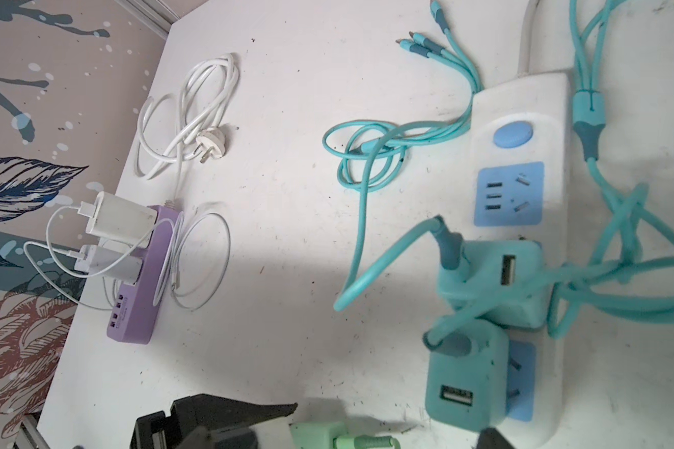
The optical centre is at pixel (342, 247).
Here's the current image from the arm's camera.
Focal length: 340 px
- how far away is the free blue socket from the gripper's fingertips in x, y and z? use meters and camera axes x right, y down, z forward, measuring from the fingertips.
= 0.091, -0.079, 0.095
